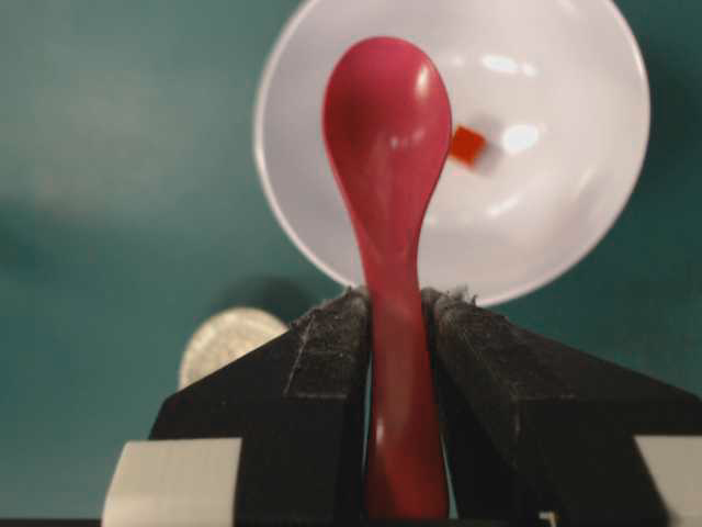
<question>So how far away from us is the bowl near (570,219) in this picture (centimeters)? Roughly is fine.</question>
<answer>29</answer>
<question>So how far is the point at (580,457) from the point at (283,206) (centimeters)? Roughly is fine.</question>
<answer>23</answer>
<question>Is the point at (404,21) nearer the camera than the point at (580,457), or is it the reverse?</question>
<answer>point at (580,457)</answer>
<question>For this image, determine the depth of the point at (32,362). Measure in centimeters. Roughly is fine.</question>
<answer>39</answer>
